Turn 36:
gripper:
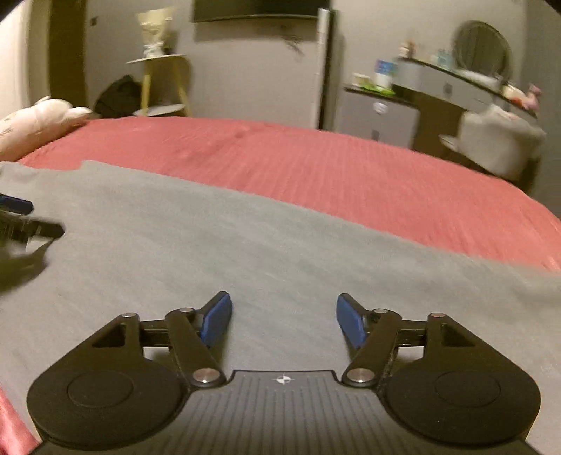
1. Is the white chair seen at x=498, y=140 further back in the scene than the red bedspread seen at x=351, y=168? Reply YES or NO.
YES
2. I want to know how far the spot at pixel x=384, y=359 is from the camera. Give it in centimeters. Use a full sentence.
The spot at pixel x=384, y=359 is at a depth of 6.3 cm.
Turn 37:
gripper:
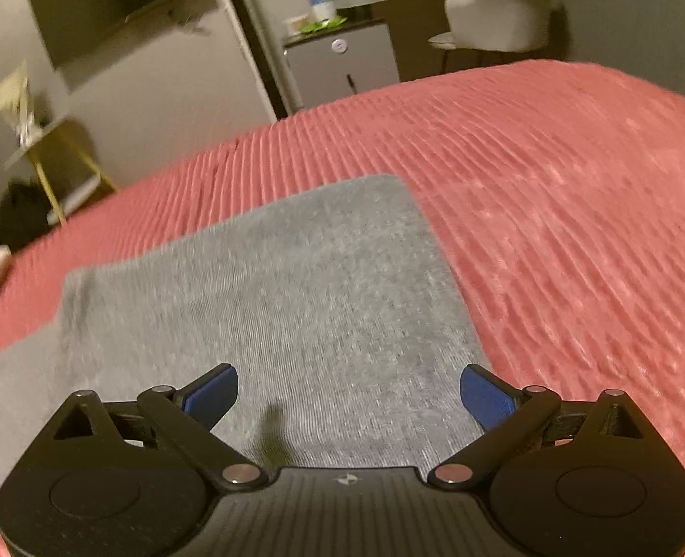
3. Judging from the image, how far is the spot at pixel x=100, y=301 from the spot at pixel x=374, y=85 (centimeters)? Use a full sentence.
In the real scene, the spot at pixel x=100, y=301 and the spot at pixel x=374, y=85 are separated by 131.3 cm, point to point.
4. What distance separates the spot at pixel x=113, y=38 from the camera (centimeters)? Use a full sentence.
In camera coordinates, the spot at pixel x=113, y=38 has a depth of 120.9 cm.
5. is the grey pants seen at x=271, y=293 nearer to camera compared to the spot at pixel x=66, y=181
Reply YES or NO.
YES
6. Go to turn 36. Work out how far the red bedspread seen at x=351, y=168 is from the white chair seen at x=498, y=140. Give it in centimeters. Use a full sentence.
The real-world distance between the red bedspread seen at x=351, y=168 and the white chair seen at x=498, y=140 is approximately 108.2 cm.
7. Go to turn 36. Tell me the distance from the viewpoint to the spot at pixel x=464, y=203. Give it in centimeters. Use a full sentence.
The estimated depth of the spot at pixel x=464, y=203 from the camera is 27.9 cm.
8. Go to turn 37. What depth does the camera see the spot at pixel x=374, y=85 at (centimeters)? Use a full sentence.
As far as I can tell, the spot at pixel x=374, y=85 is 126.1 cm from the camera.
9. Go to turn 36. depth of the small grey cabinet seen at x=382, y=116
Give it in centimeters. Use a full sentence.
The camera sees the small grey cabinet seen at x=382, y=116 at a depth of 115.5 cm.
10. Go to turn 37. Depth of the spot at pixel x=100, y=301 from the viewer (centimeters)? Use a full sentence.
The spot at pixel x=100, y=301 sits 25.2 cm from the camera.
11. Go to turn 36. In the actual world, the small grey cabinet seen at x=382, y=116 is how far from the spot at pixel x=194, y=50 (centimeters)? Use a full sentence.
The distance separating the small grey cabinet seen at x=382, y=116 and the spot at pixel x=194, y=50 is roughly 145.7 cm.
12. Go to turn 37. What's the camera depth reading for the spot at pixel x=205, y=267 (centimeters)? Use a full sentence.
The camera sees the spot at pixel x=205, y=267 at a depth of 27.4 cm.
